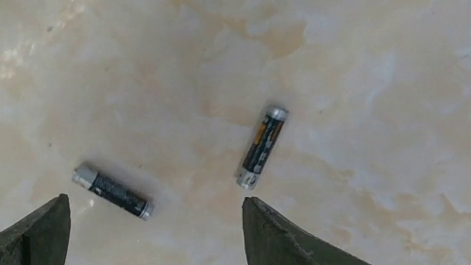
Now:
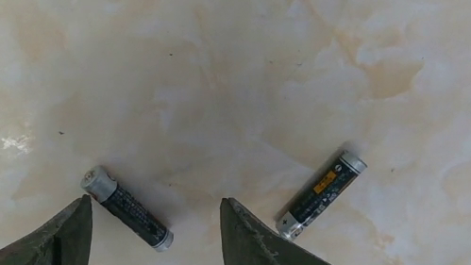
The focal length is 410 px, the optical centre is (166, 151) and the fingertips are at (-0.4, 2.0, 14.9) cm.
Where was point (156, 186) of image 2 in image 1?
[129, 169]
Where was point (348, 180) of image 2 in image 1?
[277, 127]
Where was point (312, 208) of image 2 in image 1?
[256, 158]
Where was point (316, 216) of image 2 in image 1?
[263, 163]
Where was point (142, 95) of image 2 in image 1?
[97, 103]
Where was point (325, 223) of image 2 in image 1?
[280, 170]
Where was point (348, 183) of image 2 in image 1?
[278, 130]
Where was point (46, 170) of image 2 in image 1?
[47, 174]
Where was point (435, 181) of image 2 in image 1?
[366, 112]
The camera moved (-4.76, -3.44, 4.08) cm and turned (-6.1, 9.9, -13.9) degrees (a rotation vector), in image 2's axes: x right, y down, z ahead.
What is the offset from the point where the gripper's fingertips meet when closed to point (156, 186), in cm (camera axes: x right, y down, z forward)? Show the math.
Same point in image 1: (129, 169)
Lens distortion: small
Without the rotation = (129, 169) rotated by (6.1, -9.9, 13.9) degrees = (58, 107)
Shift in x = 58 - 156 = -98 px
Pixels from centre = 58 - 166 = -108 px
Depth = (focal length · move right - pixels from centre · move ahead) / shift = (410 · (-4.76) - (-108) · 4.08) / (-98) = (-1951.6 - (-440.64)) / (-98) = -1510.96 / (-98) = 15.4 cm
Right of the camera = (x - centre x) · depth / focal length = (156 - 166) · 15.4 / 410 = -0.4 cm
Down from the camera = (y - centre y) · depth / focal length = (186 - 151) · 15.4 / 410 = 1.3 cm
From the fingertips = (right, down, depth) - fingertips = (-0.4, 1.3, 15.4) - (-0.4, 2.0, 14.9) = (0.0, -0.7, 0.5) cm
Between the fingers? maybe
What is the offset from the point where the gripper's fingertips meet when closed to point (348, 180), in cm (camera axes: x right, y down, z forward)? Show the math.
Same point in image 1: (277, 127)
Lens distortion: small
Without the rotation = (277, 127) rotated by (6.1, -9.9, 13.9) degrees = (213, 103)
Shift in x = 213 - 348 = -135 px
Pixels from centre = 213 - 166 = 47 px
Depth = (focal length · move right - pixels from centre · move ahead) / shift = (410 · (-4.76) - 47 · 4.08) / (-135) = (-1951.6 - 191.76) / (-135) = -2143.36 / (-135) = 15.9 cm
Right of the camera = (x - centre x) · depth / focal length = (348 - 166) · 15.9 / 410 = 7.1 cm
Down from the camera = (y - centre y) · depth / focal length = (180 - 151) · 15.9 / 410 = 1.1 cm
From the fingertips = (right, down, depth) - fingertips = (7.1, 1.1, 15.9) - (-0.4, 2.0, 14.9) = (7.5, -0.9, 1.0) cm
Between the fingers? no
